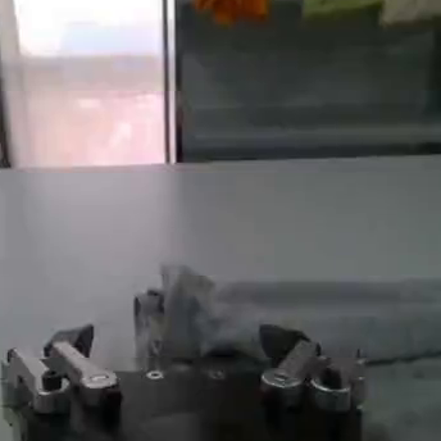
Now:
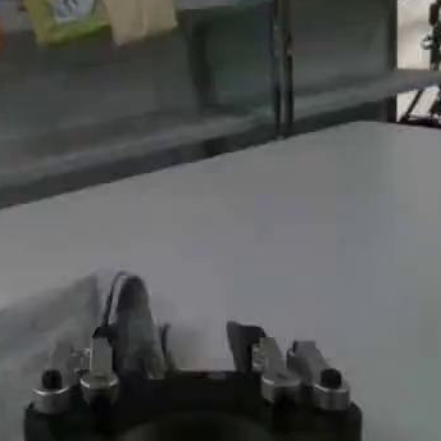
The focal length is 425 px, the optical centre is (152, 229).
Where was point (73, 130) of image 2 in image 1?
[292, 109]
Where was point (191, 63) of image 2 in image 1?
[437, 58]
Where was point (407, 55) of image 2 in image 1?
out of view
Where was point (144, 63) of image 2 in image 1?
[383, 52]
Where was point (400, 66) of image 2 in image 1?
out of view
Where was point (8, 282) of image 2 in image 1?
[352, 216]
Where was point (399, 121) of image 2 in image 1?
out of view
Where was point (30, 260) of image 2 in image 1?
[361, 204]
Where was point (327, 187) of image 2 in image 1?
out of view
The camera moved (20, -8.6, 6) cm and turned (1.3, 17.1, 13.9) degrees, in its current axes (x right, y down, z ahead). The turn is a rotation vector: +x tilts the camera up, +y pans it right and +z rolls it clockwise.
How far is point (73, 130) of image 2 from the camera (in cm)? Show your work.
Same point in image 1: (292, 109)
Lens distortion: small
Without the rotation = (292, 109) rotated by (-1.3, -17.1, -13.9) degrees = (131, 110)
Shift in x = 131 − 73 = 58 px
Pixels from centre = 131 − 152 = -21 px
Depth = (focal length × move right − pixels from centre × move ahead) ÷ shift = (425 × 20 − (-21) × 6) ÷ 58 = (8500 − (-126)) ÷ 58 = 8626 ÷ 58 = 148.7 cm
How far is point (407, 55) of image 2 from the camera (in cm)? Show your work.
Same point in image 1: out of view, so can't triangulate
Depth ≈ 198.6 cm
